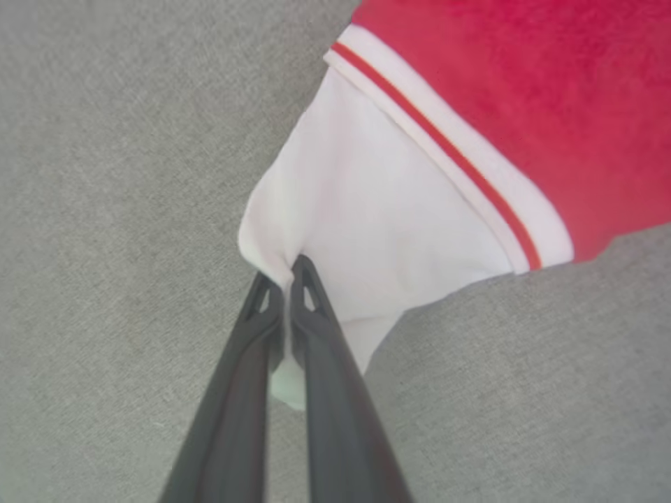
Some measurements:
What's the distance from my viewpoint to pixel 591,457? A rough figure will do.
around 161 mm
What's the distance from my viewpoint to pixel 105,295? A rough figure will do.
around 166 mm
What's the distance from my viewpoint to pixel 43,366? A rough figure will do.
around 180 mm
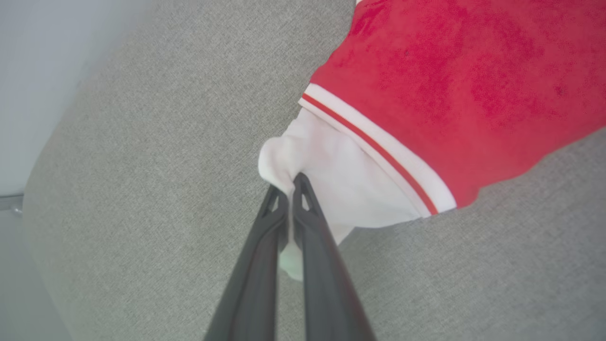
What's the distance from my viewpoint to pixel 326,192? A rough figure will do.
around 130 mm
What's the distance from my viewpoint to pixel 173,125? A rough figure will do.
around 194 mm
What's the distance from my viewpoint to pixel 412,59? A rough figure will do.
around 146 mm
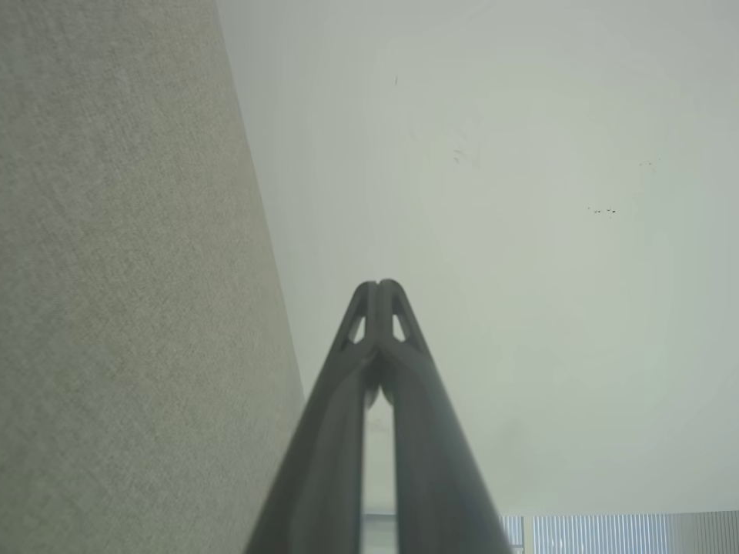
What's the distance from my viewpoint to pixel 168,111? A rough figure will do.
around 223 mm
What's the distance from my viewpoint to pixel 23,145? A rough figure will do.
around 140 mm
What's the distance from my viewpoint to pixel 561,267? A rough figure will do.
around 635 mm
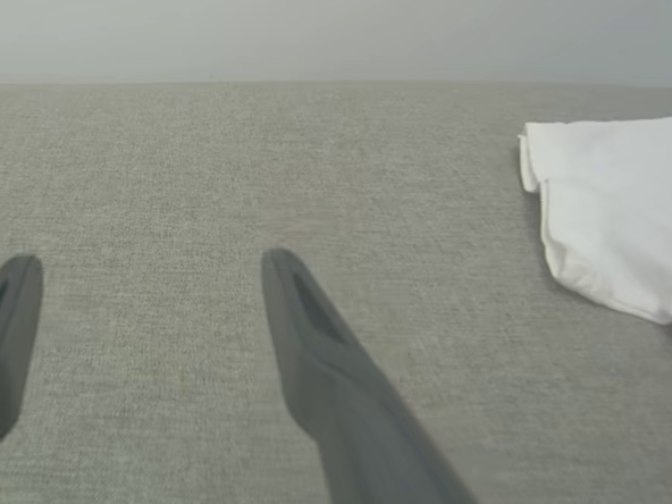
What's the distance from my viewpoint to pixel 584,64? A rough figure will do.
around 597 mm
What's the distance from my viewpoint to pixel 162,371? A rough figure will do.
around 172 mm
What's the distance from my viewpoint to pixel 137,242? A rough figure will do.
around 216 mm
